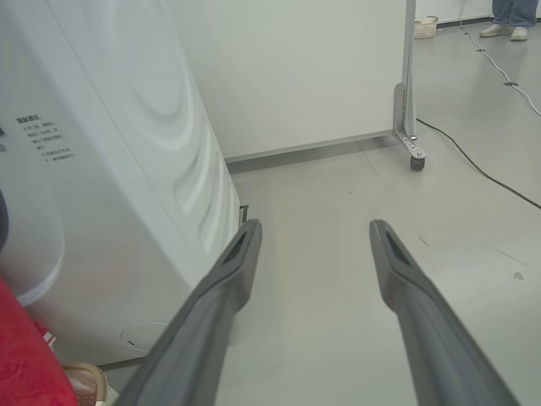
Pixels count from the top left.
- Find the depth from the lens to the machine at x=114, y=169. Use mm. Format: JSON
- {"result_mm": 316}
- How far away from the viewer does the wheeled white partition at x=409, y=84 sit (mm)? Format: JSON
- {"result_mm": 858}
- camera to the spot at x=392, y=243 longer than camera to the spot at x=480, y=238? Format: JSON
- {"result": false}
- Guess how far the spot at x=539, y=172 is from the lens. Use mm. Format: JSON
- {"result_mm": 731}
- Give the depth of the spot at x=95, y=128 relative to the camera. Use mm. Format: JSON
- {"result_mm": 302}
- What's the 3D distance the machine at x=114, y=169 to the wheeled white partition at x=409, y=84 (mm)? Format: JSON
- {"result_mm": 880}
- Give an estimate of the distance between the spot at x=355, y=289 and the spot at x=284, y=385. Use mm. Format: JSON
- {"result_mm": 243}
